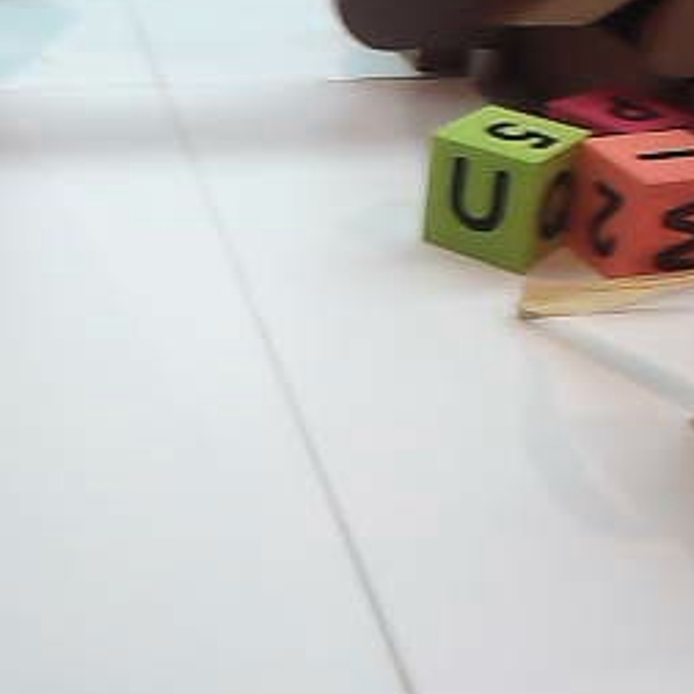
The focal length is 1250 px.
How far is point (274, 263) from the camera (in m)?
0.54
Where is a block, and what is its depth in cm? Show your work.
Pixel: (502, 163)
Edges: (484, 259), (515, 110)
Apparent size = sqrt((515 - 484)^2 + (259 - 110)^2) = 152 px
True size ≈ 6.9 cm
Distance from the camera = focal length * true size / apparent size = 1250 * 6.9 / 152 = 56.7 cm
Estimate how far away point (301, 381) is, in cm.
45.8
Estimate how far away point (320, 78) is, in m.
0.77
